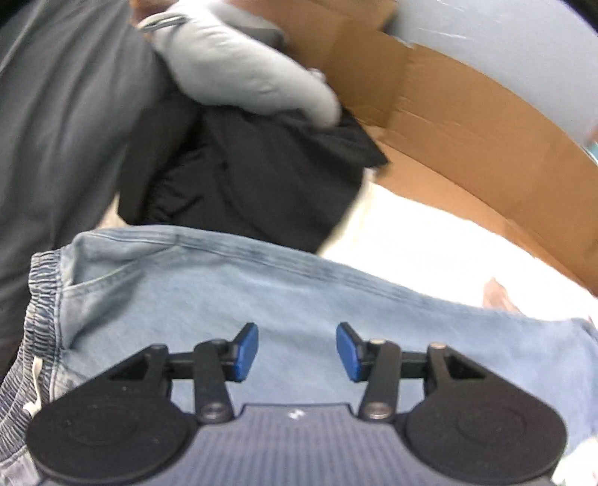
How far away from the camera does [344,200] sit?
299mm

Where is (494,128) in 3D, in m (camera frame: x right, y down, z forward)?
(0.328, -0.225, 0.335)

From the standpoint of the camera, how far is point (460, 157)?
0.409 meters

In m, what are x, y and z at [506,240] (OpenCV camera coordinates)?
(0.353, -0.037, 0.370)

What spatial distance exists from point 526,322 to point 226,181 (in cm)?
39.4

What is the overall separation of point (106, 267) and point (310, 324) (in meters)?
0.206

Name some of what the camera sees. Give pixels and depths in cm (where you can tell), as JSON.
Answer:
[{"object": "black garment", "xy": [243, 180], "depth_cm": 25.0}, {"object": "grey neck pillow", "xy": [243, 71], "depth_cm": 22.6}, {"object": "gathered elastic waistband", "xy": [41, 298]}]

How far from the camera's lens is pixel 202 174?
24.6 centimetres

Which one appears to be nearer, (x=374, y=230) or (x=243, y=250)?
(x=243, y=250)

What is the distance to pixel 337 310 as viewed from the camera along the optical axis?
9.71 inches

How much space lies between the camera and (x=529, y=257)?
36.1 centimetres

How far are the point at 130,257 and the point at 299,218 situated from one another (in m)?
0.173

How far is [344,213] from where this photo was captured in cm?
30.2

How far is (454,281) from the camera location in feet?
1.035

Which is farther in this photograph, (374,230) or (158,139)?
(374,230)

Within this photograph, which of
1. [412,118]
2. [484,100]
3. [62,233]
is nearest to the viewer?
[62,233]

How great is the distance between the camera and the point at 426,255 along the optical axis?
1.081ft

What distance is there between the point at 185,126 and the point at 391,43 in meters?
0.337
